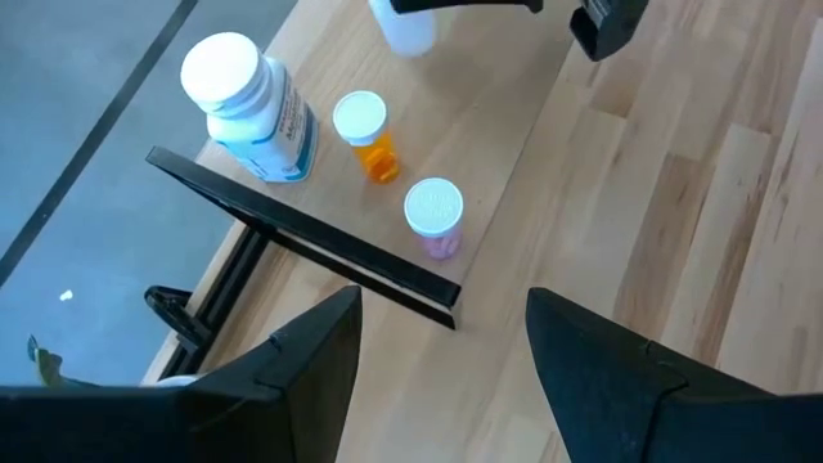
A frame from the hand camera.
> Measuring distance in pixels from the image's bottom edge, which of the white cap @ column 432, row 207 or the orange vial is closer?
the white cap
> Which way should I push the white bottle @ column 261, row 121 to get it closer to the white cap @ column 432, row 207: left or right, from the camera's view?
right
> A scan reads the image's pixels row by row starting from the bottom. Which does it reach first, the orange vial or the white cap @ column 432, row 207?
the white cap
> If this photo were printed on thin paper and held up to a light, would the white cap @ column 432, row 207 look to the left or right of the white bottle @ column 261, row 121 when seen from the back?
left
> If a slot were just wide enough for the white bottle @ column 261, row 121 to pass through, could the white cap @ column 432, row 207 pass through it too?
yes
